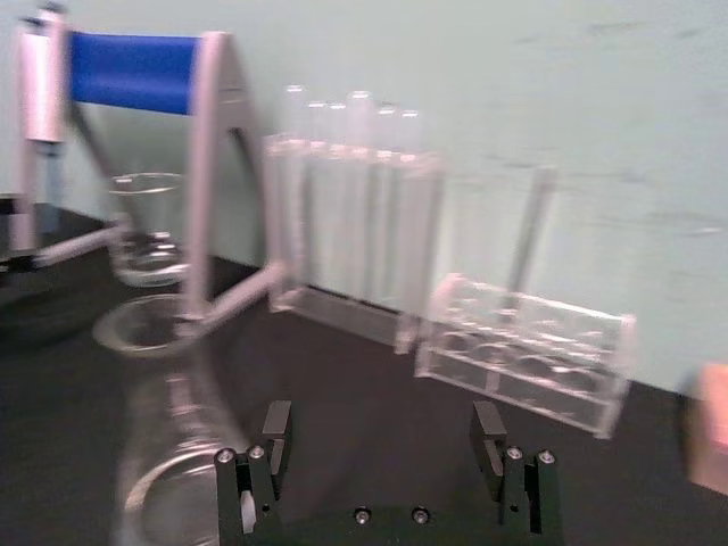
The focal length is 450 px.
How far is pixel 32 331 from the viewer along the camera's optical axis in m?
0.438

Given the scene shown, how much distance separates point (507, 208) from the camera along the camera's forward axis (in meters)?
0.406

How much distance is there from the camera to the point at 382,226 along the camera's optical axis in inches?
18.50

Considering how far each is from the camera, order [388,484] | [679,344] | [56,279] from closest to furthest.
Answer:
[388,484] < [679,344] < [56,279]

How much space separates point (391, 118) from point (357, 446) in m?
0.268

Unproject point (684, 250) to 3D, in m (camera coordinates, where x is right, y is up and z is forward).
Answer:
(0.256, 0.018, 0.352)

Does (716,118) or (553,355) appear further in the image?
(553,355)

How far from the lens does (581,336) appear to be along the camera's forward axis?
412 millimetres

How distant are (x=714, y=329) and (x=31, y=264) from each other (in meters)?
0.559

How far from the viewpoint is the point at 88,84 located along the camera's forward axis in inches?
18.05

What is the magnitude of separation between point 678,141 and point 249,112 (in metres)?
0.362

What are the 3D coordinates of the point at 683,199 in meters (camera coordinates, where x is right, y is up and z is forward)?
(0.246, 0.056, 0.339)

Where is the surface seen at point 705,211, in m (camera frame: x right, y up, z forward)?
(0.261, 0.047, 0.336)

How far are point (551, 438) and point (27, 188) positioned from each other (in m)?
0.603

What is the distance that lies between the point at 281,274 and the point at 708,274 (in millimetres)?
384

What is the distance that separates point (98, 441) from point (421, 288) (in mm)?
318

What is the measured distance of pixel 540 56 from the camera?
347 millimetres

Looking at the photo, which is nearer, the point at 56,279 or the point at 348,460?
the point at 348,460

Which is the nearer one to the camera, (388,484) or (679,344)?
(388,484)

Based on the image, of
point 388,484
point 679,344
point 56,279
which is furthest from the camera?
point 56,279

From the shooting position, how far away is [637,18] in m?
0.311

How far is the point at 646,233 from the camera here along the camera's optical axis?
0.360 m

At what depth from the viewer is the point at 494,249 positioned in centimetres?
42.8
